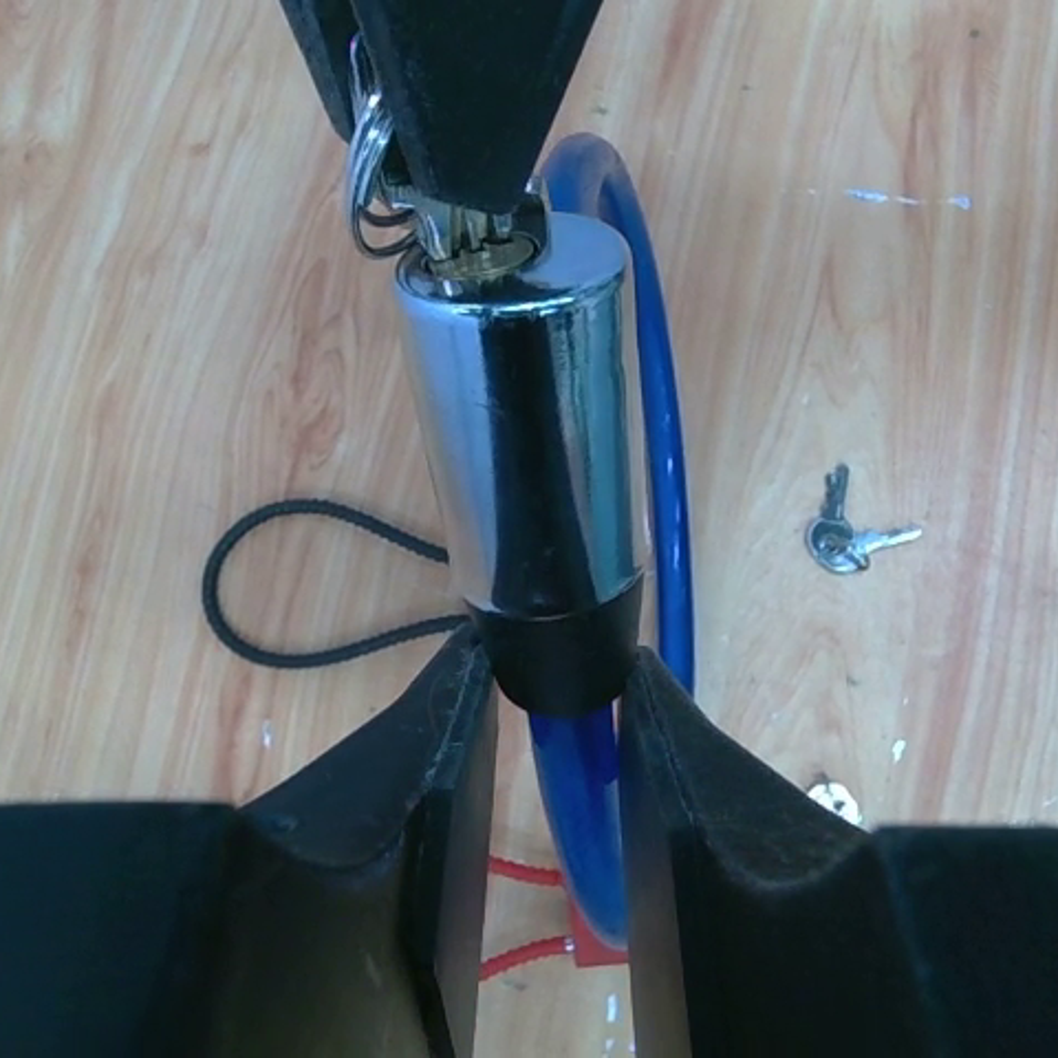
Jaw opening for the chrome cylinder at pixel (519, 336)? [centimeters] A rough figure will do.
Approximately 2cm.
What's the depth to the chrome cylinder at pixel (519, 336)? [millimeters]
Estimated at 87mm.
